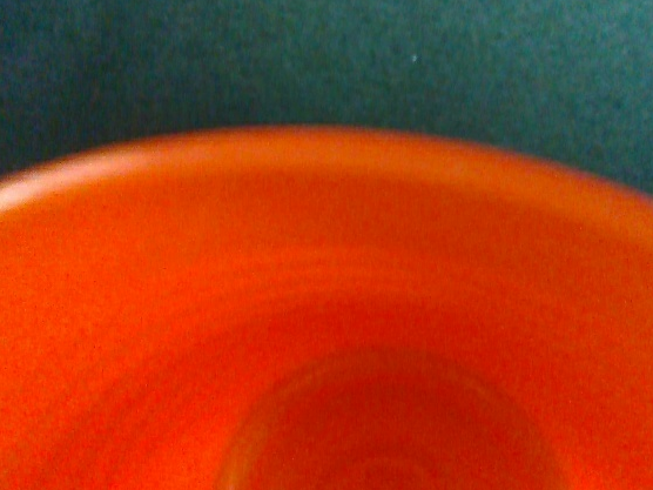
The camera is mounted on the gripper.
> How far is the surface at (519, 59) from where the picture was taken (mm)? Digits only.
119
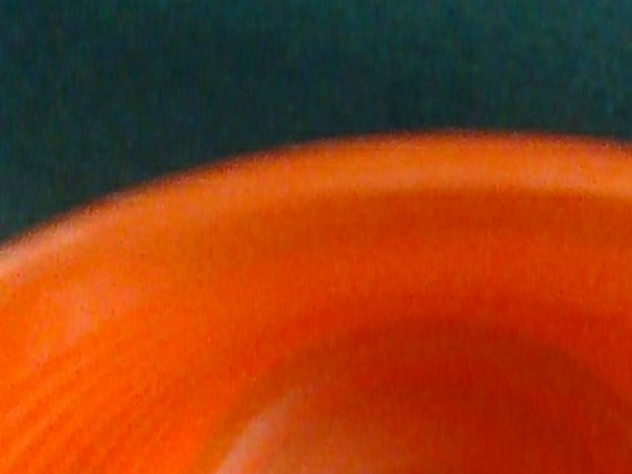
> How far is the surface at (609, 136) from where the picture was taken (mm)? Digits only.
133
